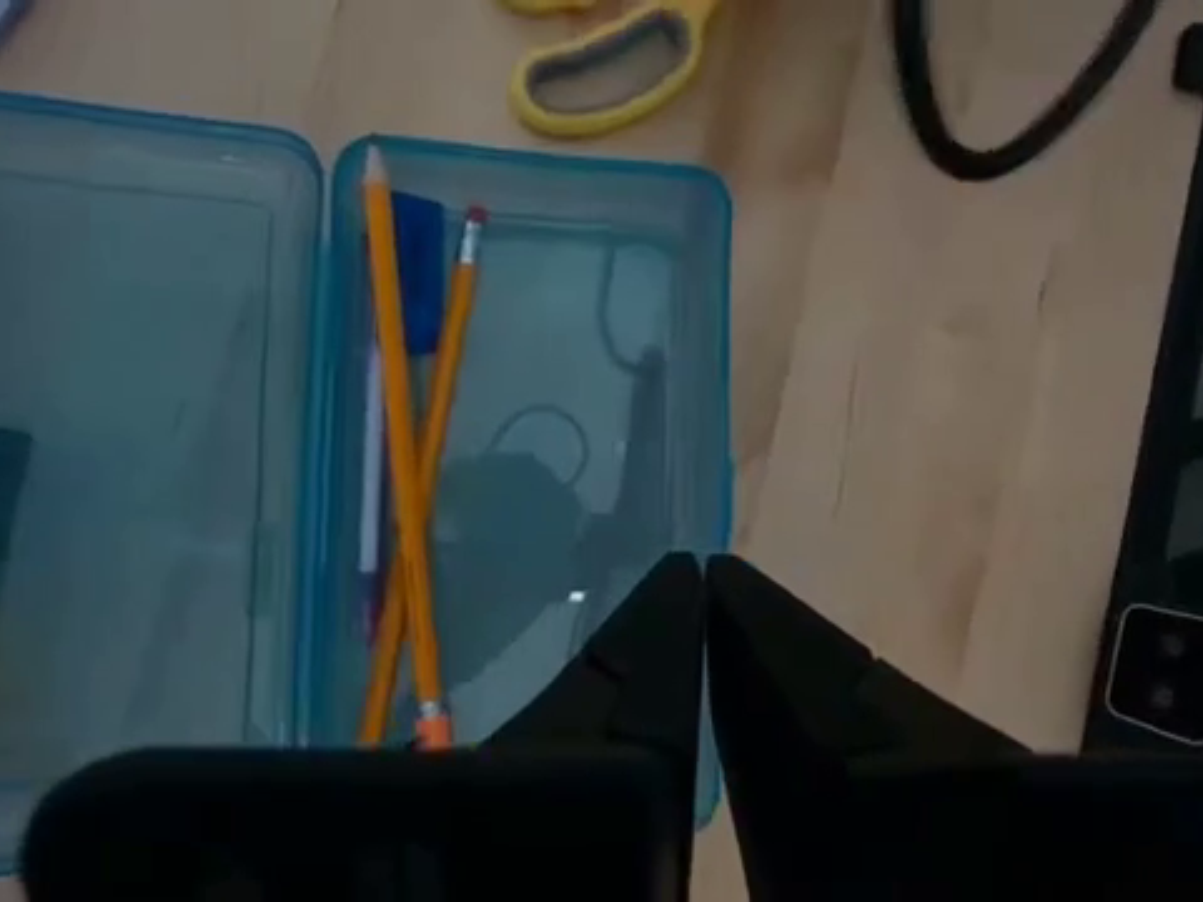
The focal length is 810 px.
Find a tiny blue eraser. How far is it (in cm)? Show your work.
Position in the image: (417, 214)
Opposite edges: (417, 197), (431, 351)
Size in pixels = √((431 − 417)² + (351 − 197)²) = 155 px
True size ≈ 5.1 cm
Depth = focal length × true size / size in pixels = 810 × 5.1 / 155 = 26.7 cm
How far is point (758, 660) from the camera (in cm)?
7.8
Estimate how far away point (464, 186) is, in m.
0.276
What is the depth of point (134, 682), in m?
0.251
